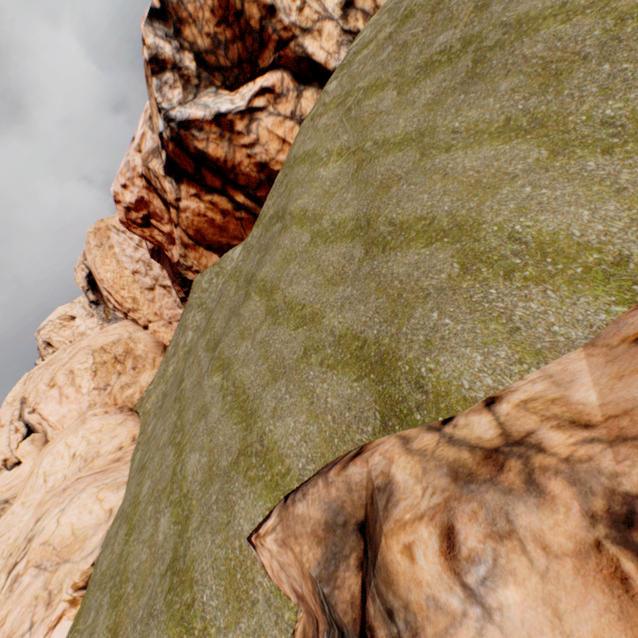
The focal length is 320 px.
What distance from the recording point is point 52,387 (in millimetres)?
32041

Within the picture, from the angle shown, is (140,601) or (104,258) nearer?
(140,601)

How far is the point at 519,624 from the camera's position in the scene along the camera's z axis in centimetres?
219

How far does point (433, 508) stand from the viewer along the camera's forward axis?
313 cm

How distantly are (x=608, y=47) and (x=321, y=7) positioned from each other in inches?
644

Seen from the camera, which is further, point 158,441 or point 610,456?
point 158,441

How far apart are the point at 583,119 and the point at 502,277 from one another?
3.99 meters

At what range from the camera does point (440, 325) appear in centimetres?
545

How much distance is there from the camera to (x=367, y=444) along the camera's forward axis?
5.65 metres

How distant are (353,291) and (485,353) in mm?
3912

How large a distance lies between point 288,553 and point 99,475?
19.3 m

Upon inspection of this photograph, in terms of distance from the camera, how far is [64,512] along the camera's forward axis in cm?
1611

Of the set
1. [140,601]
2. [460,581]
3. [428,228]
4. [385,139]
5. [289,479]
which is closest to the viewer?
[460,581]

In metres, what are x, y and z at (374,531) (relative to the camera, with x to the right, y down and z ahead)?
(0.65, 2.50, 3.75)

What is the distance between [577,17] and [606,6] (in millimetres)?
486

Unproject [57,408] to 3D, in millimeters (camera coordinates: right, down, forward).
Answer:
(-26110, 8973, 31918)

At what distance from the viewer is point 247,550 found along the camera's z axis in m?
6.14

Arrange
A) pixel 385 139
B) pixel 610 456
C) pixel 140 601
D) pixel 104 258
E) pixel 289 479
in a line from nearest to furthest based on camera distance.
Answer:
1. pixel 610 456
2. pixel 289 479
3. pixel 140 601
4. pixel 385 139
5. pixel 104 258

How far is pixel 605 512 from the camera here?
2.09m

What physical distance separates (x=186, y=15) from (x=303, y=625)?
28.2 meters

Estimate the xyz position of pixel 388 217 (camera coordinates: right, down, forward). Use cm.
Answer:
(182, -265, 833)

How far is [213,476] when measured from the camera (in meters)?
8.45
